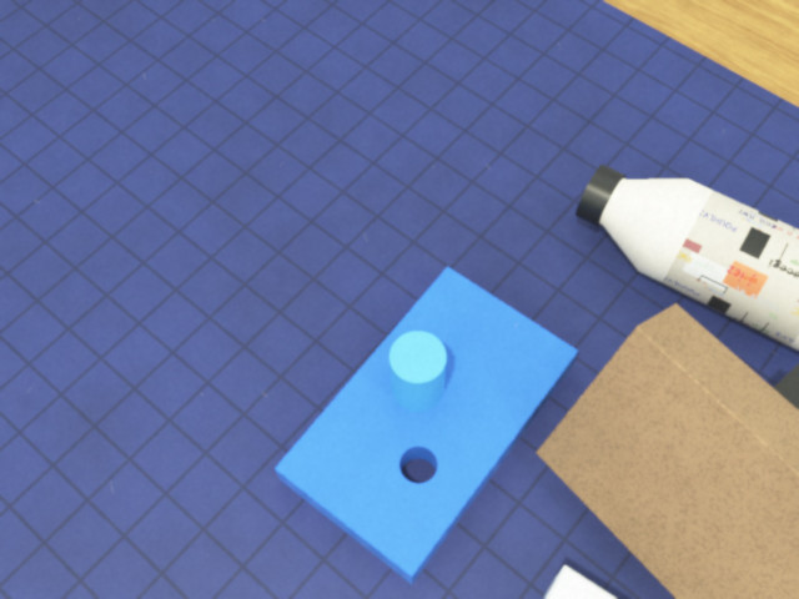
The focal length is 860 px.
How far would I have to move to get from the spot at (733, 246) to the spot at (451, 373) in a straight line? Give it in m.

0.146m

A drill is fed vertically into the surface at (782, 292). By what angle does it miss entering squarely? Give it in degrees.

45 degrees

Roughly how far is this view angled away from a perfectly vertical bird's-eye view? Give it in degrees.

28 degrees

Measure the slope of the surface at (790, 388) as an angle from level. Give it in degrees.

0 degrees

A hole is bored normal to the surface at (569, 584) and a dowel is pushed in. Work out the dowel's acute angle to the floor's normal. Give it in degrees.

0 degrees

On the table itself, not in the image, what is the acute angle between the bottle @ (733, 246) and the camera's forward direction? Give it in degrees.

55 degrees

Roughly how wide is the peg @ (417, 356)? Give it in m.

0.025m

